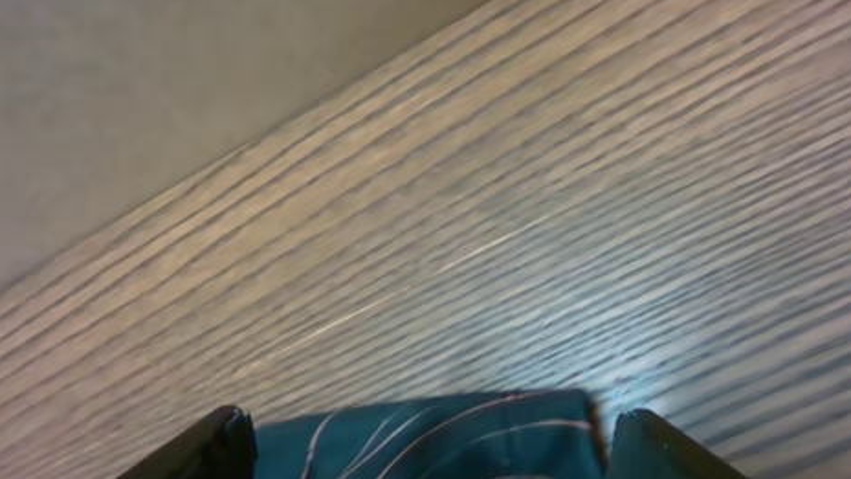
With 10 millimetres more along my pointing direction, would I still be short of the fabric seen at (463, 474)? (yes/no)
Yes
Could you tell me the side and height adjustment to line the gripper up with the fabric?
7 millimetres to the right; 40 millimetres down
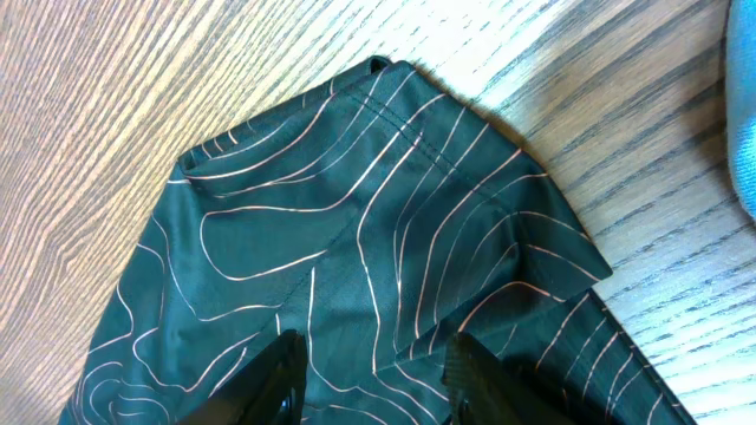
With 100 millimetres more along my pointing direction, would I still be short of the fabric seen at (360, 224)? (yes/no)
No
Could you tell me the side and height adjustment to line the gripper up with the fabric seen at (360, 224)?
6 millimetres to the left; 3 millimetres up
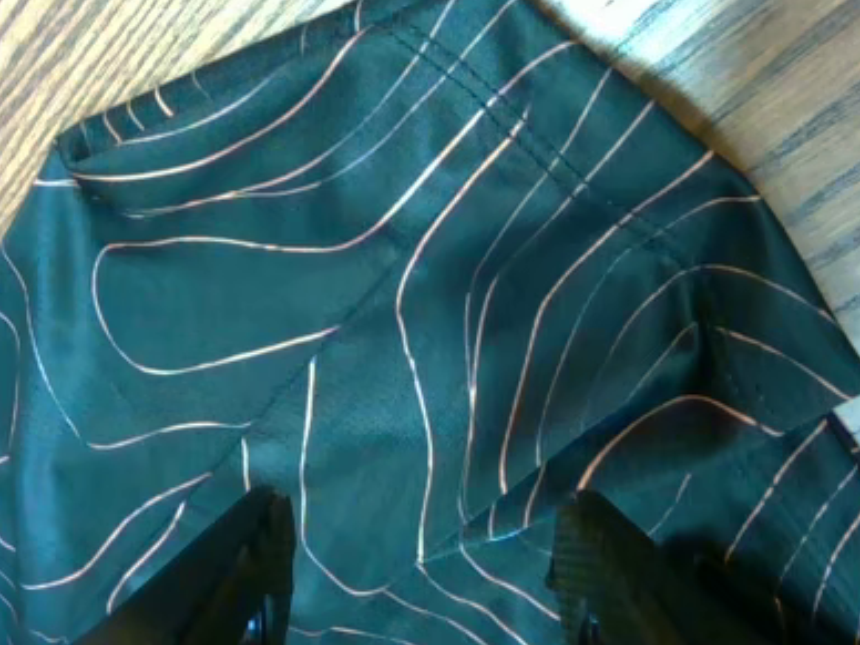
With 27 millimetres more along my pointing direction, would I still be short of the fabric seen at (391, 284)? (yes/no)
Yes
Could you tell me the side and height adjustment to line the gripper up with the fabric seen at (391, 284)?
7 millimetres to the left; 4 millimetres up
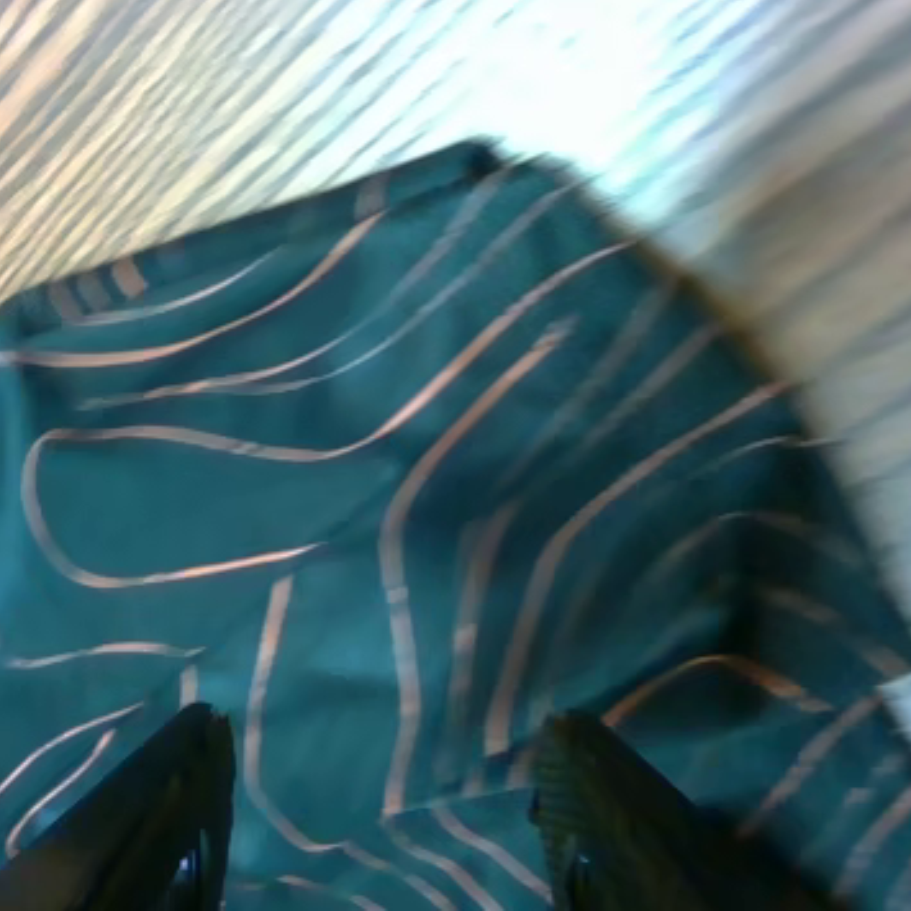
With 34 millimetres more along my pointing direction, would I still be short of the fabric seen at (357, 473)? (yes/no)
Yes
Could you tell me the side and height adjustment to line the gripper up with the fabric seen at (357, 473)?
5 millimetres to the left; 3 millimetres up
